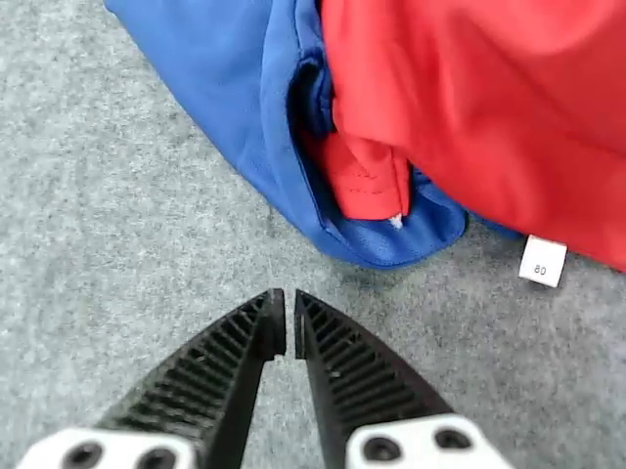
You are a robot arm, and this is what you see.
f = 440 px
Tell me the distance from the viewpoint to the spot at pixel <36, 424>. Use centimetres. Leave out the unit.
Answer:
16.4
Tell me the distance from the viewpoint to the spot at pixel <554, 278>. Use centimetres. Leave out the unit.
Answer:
15.1
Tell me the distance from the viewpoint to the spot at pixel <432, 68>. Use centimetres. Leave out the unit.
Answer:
12.8
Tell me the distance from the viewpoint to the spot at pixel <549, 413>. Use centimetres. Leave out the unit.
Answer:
14.4
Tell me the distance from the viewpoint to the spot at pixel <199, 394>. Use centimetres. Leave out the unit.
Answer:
8.7
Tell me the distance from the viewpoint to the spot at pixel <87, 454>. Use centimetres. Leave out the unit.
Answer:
7.2
